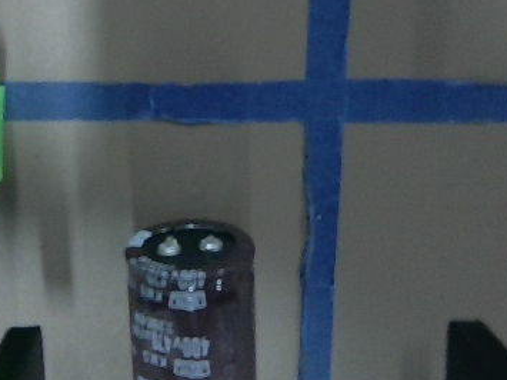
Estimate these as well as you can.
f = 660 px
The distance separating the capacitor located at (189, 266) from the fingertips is 2.9 centimeters.
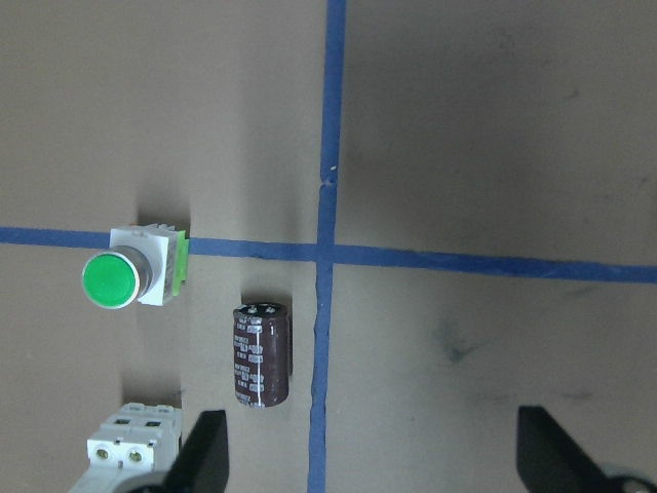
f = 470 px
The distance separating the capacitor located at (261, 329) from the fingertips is 10.4 centimeters.
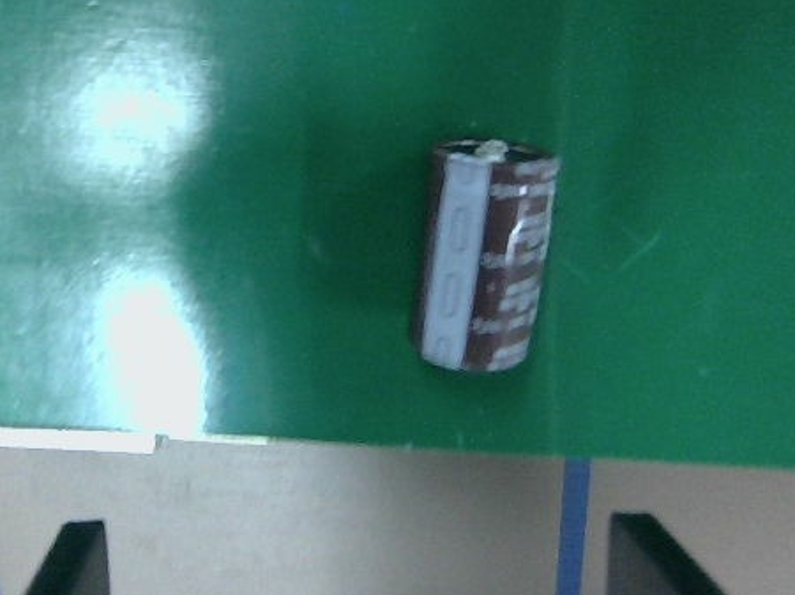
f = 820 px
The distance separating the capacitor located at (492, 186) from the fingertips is 8.8 centimeters.
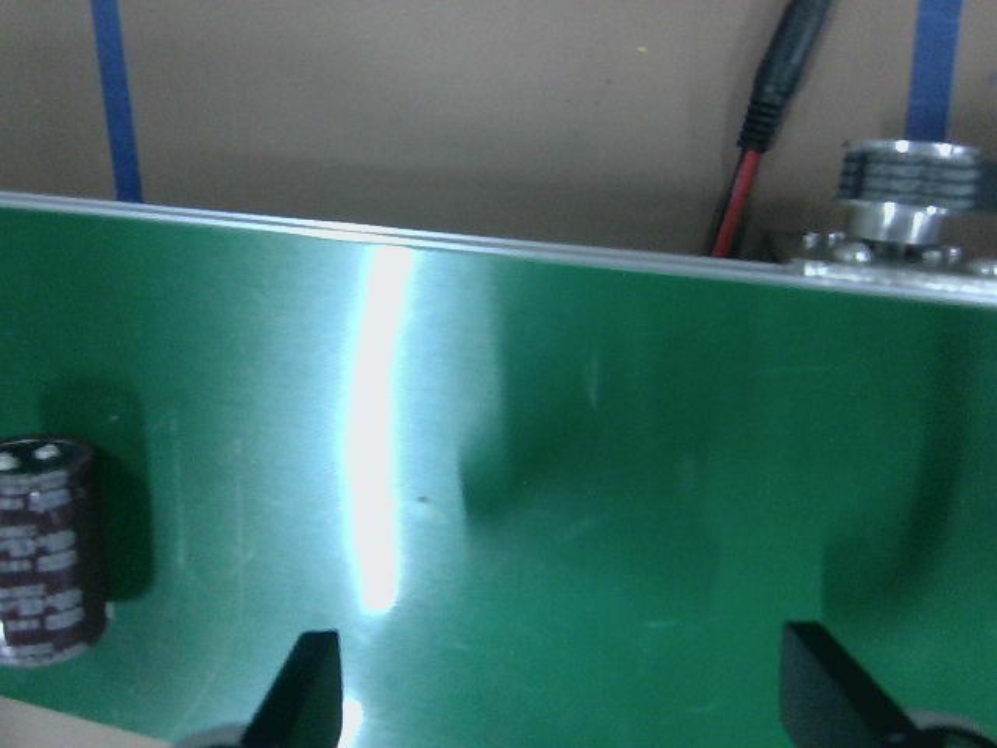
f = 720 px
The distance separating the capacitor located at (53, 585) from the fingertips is 12.4 centimeters.
